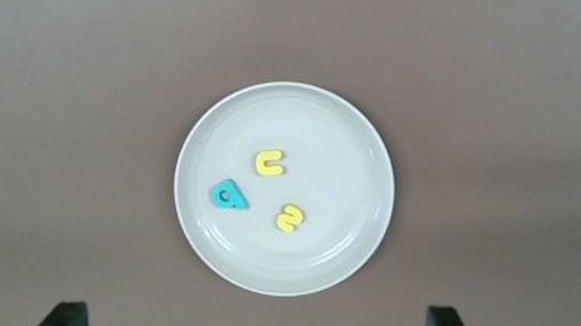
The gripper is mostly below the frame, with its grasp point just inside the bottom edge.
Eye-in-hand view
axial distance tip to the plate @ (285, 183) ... 369 mm.
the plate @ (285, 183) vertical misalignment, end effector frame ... Down 51 mm.
